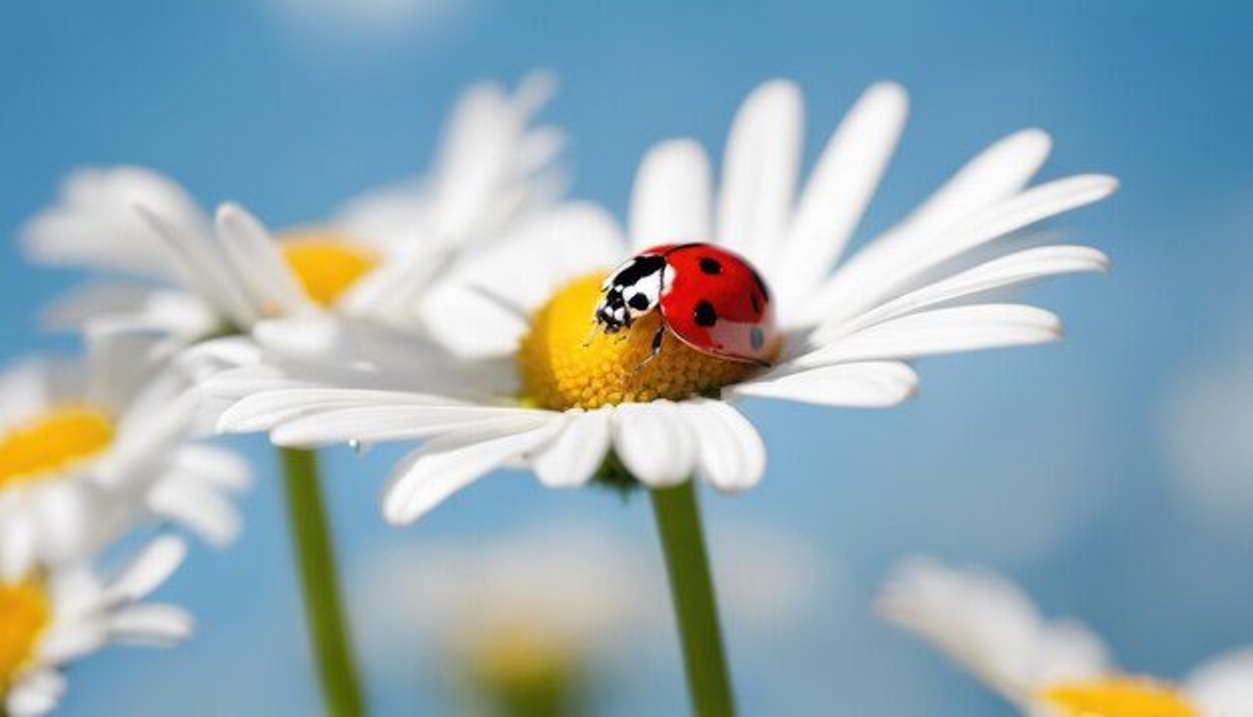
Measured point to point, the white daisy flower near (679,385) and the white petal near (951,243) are 0.012 m apart.
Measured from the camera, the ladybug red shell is 0.107 m away.
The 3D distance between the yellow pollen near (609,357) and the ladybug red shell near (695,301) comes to 0.005 m.
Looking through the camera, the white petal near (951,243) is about 0.108 m away.
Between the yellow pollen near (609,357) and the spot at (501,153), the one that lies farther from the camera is the spot at (501,153).
